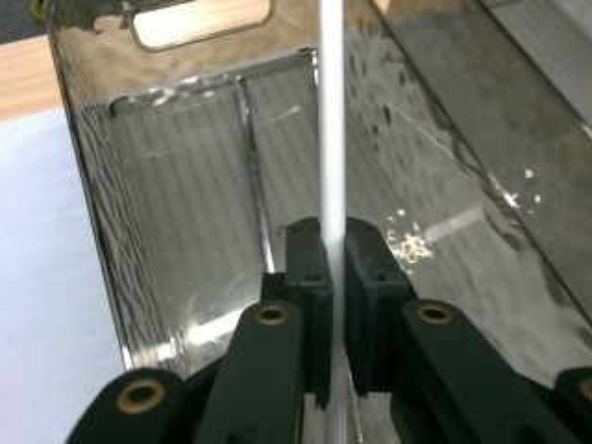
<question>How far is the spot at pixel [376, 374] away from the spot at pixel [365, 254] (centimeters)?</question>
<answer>2.5 centimeters</answer>
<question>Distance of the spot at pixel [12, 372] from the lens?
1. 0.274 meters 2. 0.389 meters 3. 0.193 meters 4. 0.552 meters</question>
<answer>3.</answer>
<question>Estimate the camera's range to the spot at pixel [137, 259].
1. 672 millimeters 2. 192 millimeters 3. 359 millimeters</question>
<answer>2.</answer>
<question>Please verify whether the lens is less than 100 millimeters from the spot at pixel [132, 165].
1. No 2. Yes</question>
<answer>1.</answer>
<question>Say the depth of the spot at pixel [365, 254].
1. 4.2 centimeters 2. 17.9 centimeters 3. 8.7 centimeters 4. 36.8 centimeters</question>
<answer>3.</answer>
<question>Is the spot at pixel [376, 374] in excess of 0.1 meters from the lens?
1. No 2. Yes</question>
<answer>1.</answer>
